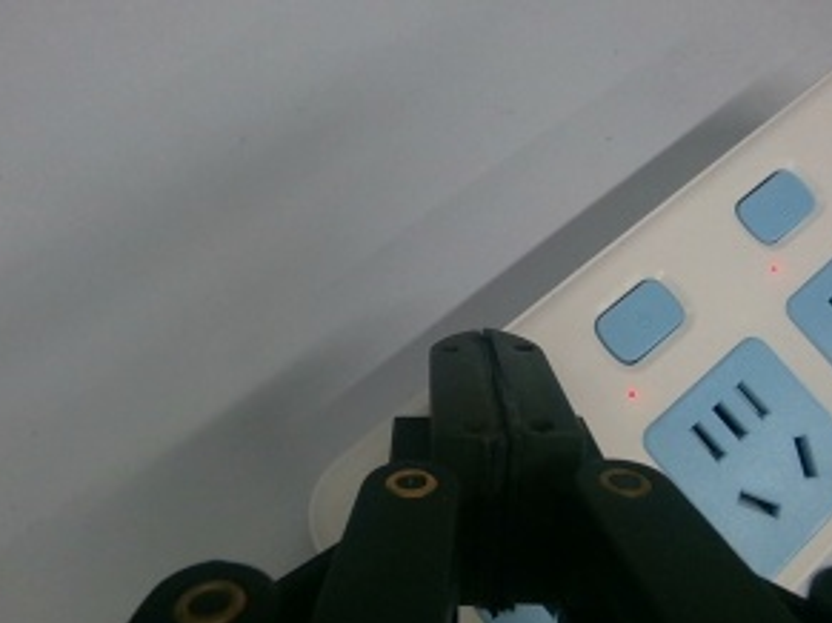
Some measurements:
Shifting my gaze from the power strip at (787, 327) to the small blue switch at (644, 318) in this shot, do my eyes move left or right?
Left

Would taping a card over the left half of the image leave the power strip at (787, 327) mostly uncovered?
Yes

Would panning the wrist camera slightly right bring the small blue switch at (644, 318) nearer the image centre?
Yes

